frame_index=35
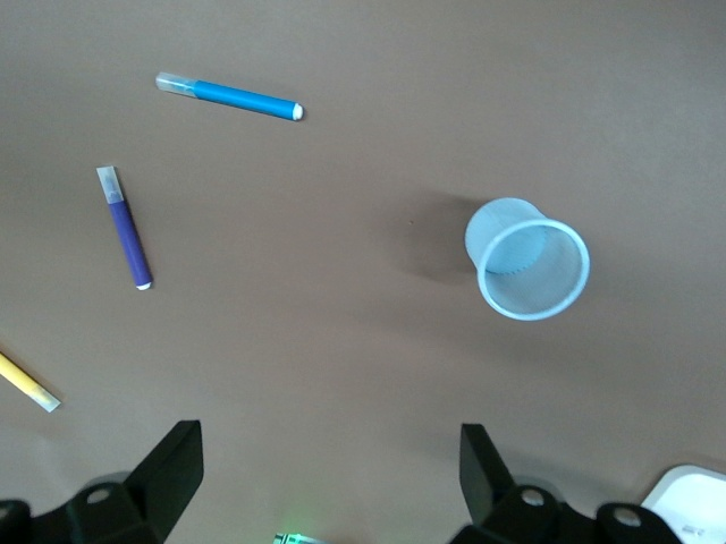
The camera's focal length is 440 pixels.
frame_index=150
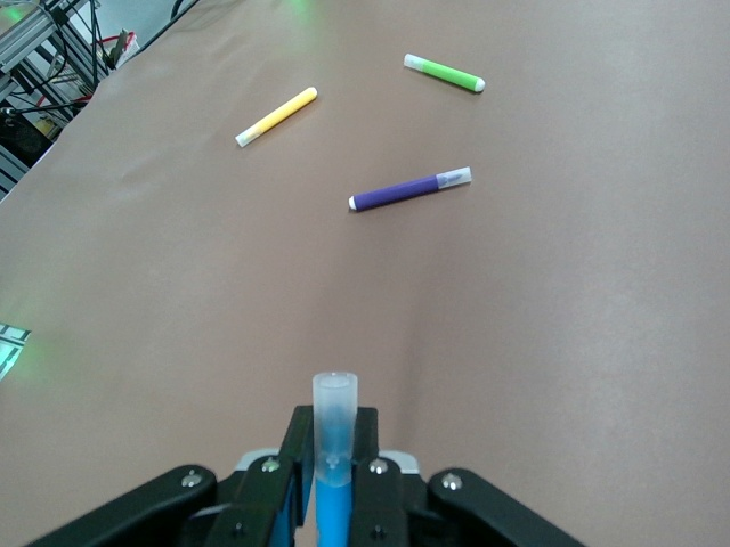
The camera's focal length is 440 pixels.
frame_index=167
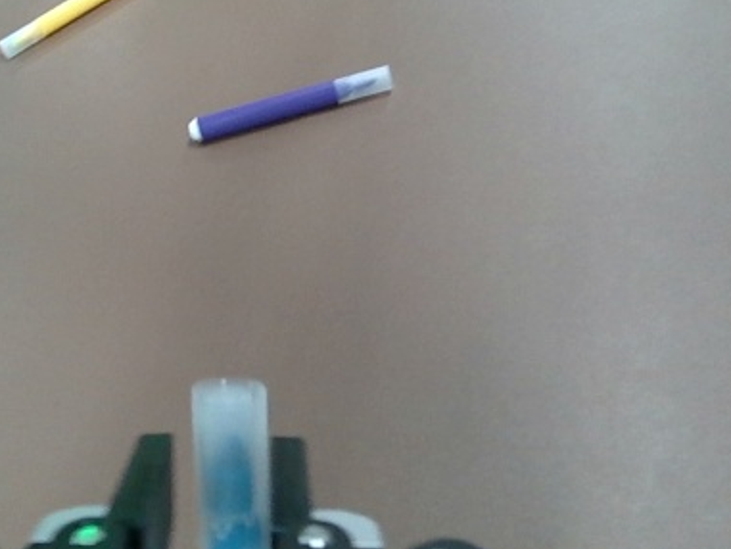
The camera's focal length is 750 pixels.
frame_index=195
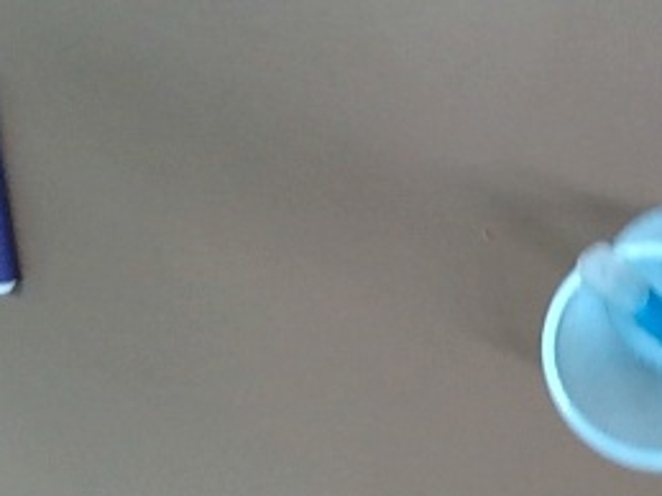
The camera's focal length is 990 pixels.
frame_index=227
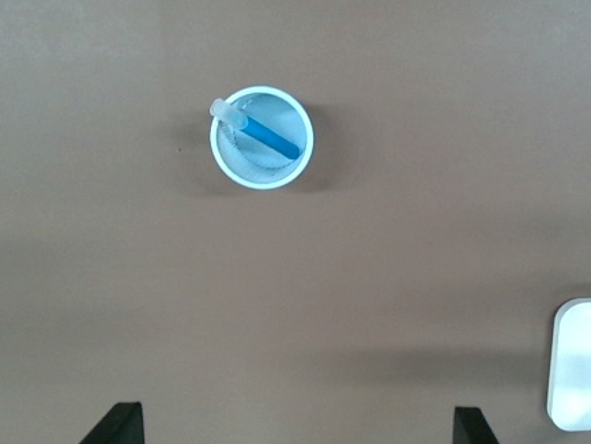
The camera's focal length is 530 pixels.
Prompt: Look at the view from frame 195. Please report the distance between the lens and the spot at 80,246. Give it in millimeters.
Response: 595

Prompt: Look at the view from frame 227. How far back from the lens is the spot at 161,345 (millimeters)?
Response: 627

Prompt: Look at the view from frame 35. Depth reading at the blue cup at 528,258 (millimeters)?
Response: 454

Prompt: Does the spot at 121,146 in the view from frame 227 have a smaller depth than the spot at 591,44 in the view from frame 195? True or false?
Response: False.

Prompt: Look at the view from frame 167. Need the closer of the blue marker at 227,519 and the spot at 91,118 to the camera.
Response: blue marker at 227,519

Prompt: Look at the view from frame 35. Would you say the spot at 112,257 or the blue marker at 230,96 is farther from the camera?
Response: spot at 112,257

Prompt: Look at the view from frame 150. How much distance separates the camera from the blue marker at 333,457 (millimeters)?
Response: 145

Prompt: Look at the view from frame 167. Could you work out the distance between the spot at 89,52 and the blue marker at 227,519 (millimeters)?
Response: 504

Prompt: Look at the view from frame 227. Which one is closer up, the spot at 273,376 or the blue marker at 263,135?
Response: blue marker at 263,135

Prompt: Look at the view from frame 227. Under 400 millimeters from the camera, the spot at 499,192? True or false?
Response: False.

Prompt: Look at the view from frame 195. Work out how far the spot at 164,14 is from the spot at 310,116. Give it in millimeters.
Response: 96

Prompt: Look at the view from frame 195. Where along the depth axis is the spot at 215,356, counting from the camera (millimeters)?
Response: 570

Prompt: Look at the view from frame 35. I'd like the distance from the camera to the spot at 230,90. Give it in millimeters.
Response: 403

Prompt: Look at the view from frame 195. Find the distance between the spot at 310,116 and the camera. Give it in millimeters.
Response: 511

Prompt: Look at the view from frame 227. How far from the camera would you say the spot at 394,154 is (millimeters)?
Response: 563

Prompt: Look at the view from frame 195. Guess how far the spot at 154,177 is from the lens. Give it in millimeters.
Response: 562

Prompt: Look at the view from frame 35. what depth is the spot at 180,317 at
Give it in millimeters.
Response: 502

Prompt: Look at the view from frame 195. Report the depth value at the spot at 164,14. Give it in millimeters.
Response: 536

